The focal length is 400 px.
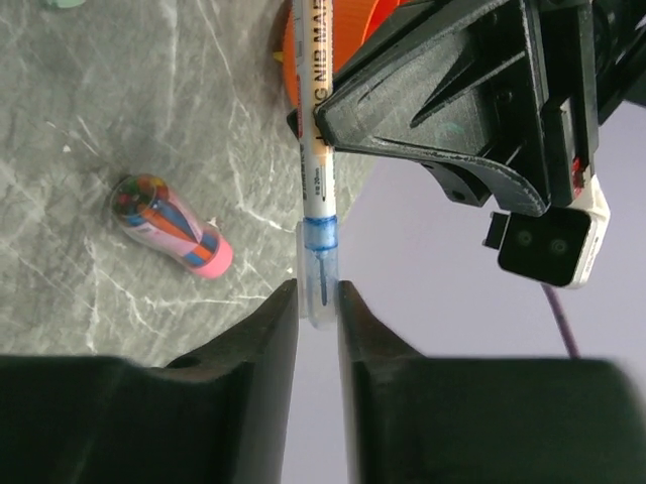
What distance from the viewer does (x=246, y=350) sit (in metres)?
0.083

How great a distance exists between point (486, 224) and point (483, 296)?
0.115 meters

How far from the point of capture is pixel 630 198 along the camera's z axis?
0.570 m

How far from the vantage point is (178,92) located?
31.3 cm

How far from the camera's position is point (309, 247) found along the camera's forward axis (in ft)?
0.444

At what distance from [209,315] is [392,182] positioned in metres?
0.388

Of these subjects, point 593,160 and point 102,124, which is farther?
point 102,124

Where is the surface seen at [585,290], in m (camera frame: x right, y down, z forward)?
(0.354, 0.071, 0.545)

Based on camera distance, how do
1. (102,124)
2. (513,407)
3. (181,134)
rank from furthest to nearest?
(181,134) > (102,124) > (513,407)

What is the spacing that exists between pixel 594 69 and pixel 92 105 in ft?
0.932

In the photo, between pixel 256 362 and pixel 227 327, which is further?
pixel 227 327

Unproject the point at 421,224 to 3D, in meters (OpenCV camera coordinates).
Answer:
(0.148, -0.025, 0.648)

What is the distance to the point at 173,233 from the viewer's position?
306 mm

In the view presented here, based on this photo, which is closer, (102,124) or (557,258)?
(557,258)

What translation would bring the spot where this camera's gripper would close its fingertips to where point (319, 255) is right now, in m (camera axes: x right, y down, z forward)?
(0.001, -0.013, -0.014)

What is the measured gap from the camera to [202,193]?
376mm

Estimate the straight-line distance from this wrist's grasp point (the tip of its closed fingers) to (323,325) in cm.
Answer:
1.4

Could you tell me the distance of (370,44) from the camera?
144mm

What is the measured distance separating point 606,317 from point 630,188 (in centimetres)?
19.8

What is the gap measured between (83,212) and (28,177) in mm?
44

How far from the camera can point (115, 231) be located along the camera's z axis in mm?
311

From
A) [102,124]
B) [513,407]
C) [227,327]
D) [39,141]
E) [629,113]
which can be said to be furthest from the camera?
[629,113]

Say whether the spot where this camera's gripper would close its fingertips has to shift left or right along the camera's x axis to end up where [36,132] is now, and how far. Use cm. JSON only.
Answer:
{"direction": "left", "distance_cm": 17.4}

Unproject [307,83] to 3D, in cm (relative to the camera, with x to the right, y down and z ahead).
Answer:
(-0.7, -4.8, 12.2)

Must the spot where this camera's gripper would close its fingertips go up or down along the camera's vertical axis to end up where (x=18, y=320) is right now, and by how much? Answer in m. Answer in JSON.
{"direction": "down", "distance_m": 0.037}

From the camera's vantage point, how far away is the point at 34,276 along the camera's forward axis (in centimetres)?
27.0

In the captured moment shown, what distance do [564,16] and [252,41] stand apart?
0.945ft
